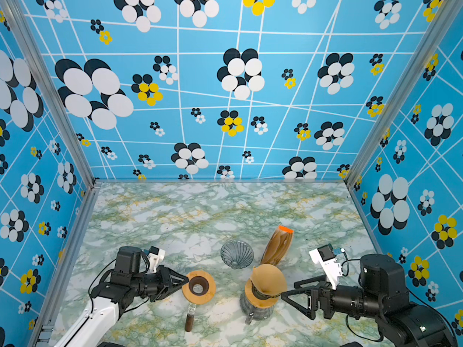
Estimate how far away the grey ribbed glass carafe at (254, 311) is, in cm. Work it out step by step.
Physical span: about 9.4 cm
Edge pixels: (239, 306), (269, 316)
Apparent span = sqrt((269 - 239)^2 + (316 - 306)^2) = 32 px
Focal length: about 270 px
Distance = focal length * physical span / apparent span = 270 * 9.4 / 32 = 79.3 cm
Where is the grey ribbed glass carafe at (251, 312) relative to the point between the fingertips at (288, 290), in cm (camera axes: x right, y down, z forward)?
-6.5, 11.1, 14.8
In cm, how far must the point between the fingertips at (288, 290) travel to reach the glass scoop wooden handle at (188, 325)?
32.5
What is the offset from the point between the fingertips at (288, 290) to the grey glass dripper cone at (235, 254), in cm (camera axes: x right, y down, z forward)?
-9.0, -3.0, 30.5
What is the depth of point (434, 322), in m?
0.452
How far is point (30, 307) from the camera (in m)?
0.862
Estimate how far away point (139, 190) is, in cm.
120.4
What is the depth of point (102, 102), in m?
0.979
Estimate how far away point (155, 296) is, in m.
0.735
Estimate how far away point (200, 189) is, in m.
1.211
